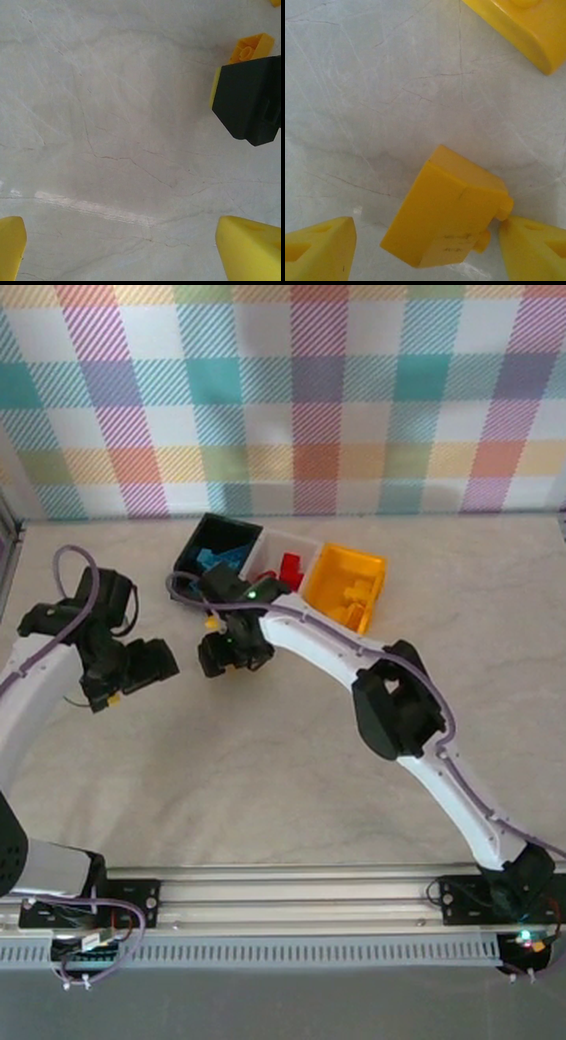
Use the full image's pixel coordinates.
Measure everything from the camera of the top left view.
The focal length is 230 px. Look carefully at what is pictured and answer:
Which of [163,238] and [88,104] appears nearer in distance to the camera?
[88,104]

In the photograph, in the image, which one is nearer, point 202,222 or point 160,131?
point 160,131

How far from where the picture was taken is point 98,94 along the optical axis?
0.674 ft

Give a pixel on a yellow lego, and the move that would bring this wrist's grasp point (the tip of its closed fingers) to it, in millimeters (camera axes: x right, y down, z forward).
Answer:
[251, 48], offset (106, -118, 121)

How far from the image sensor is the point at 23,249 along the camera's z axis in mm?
86

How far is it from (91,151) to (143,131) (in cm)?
5.4

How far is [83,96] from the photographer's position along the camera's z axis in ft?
0.662

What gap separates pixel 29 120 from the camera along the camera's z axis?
0.192 meters

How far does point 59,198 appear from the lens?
0.715 ft

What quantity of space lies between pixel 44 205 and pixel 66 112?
9.3cm

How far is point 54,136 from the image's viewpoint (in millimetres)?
202

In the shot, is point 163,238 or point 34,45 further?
point 163,238

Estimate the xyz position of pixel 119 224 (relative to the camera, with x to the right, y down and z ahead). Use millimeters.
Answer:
(-22, 89, 245)

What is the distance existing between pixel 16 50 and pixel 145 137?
0.137m

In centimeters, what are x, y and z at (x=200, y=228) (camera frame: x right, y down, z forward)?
(7.1, 10.4, 27.8)

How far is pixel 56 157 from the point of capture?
8.17 inches

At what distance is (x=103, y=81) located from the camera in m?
0.204

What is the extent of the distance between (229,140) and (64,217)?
19.2 cm
